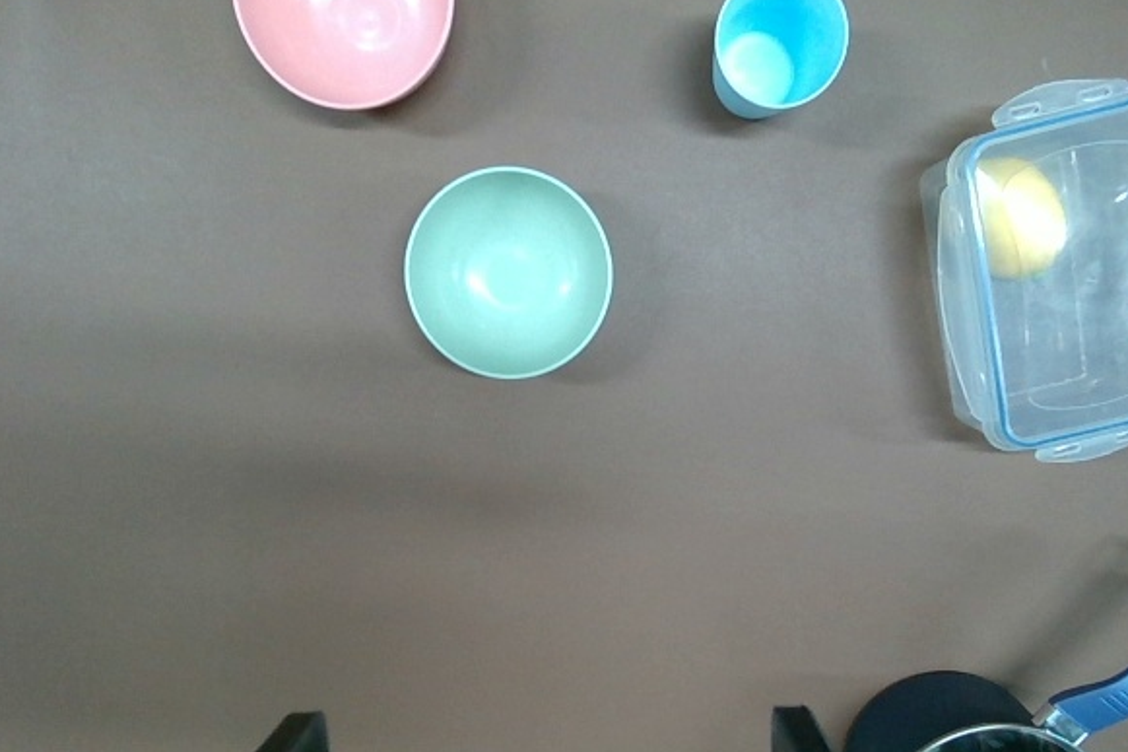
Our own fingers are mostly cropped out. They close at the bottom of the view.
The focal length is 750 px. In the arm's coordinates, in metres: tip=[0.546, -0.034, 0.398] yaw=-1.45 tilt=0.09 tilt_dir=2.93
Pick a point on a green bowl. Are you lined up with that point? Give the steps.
Green bowl: at (509, 255)
Going straight down, the gripper lands at: (598, 415)
Gap right in the image ≈ -0.059 m
Gap up in the image ≈ 0.116 m
Image right, in the arm's axes = (cos(yaw), sin(yaw)) = (cos(-1.45), sin(-1.45)) = (0.121, -0.993)
Image up, in the arm's axes = (-sin(yaw), cos(yaw)) = (0.993, 0.121)
Move = gap right * image right + gap up * image up = -0.059 * (0.121, -0.993) + 0.116 * (0.993, 0.121) = (0.108, 0.073) m
New position = tip + move = (0.546, -0.034) + (0.108, 0.073) = (0.654, 0.039) m
Length of the move = sqrt(0.108^2 + 0.073^2) = 0.130 m
Lined up (within 0.02 m)? 0.130 >= 0.02, so no
